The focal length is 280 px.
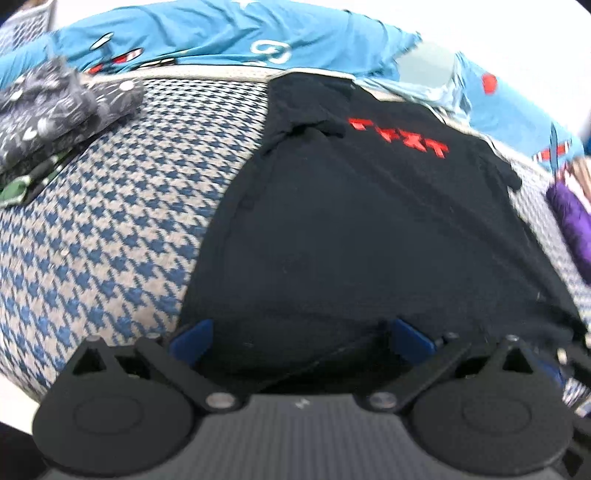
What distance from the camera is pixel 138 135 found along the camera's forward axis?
0.911 ft

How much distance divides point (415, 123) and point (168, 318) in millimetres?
430

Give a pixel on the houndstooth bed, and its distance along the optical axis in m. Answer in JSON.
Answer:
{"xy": [111, 222], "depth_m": 0.190}

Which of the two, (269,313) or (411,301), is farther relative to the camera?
(411,301)

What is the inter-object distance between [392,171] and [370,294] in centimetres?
17.0

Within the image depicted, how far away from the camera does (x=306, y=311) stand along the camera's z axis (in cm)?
17.3

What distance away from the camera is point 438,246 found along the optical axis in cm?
23.4

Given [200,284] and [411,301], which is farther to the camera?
[411,301]

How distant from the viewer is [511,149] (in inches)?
19.43

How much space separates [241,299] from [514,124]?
0.725m

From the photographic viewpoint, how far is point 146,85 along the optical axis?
0.370 metres

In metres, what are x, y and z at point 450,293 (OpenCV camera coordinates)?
(0.122, 0.032, 0.203)

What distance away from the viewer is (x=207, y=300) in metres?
0.158

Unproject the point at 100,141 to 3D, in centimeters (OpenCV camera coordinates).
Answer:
(-24.7, -13.9, 25.0)

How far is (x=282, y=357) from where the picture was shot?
0.153 m

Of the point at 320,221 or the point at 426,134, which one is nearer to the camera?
the point at 320,221

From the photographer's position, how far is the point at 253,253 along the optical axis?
18.8 centimetres

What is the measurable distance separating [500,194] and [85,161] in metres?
0.546
